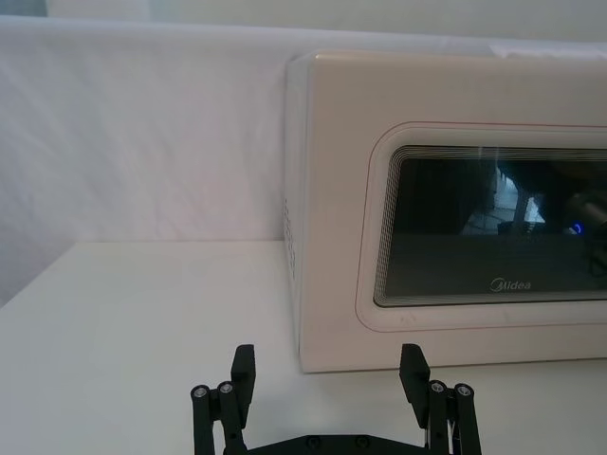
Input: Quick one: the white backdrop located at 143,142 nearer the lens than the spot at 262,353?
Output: No
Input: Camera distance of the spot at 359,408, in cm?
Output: Around 28.8 cm
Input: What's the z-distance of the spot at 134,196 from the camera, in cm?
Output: Around 53.0 cm
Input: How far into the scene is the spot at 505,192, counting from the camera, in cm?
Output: Around 26.3 cm
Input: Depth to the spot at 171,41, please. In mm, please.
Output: Around 459 mm
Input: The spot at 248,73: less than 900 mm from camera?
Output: Yes
